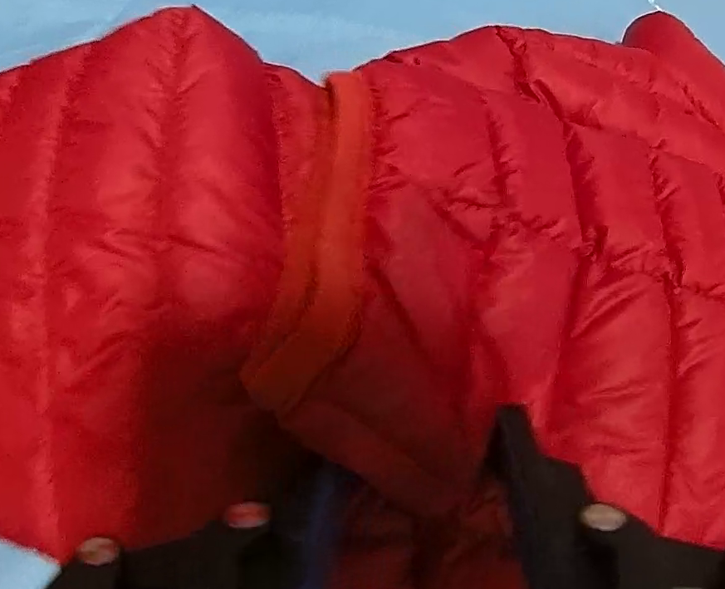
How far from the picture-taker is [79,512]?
0.104 m

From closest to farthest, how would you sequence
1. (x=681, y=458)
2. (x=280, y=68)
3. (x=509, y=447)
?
(x=509, y=447), (x=681, y=458), (x=280, y=68)

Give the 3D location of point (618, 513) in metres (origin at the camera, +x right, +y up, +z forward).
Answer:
(0.043, -0.038, 0.074)

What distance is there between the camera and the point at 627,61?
182 mm

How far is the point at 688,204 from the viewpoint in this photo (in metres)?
0.162

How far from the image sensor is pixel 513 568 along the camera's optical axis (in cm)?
10.7

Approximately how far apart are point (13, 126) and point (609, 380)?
0.200m

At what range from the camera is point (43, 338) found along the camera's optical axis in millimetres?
115

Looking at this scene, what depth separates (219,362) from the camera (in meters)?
0.115

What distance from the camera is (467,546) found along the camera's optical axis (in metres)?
0.111

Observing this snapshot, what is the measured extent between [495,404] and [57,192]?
0.131 metres

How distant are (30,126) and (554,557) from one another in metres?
0.176

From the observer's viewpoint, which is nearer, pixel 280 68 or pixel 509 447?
pixel 509 447

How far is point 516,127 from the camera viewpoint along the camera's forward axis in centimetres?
15.8

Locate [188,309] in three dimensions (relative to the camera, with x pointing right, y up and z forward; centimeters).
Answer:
(-4.2, -0.4, 11.8)

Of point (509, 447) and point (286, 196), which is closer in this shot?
point (509, 447)

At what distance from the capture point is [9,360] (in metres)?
0.114

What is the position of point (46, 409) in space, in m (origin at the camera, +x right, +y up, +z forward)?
(-0.082, -0.029, 0.110)

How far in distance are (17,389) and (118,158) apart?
0.067 m

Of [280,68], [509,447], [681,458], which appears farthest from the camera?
[280,68]

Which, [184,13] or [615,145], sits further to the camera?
[615,145]

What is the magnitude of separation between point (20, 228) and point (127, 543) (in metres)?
0.090

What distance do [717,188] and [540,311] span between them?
0.112 metres
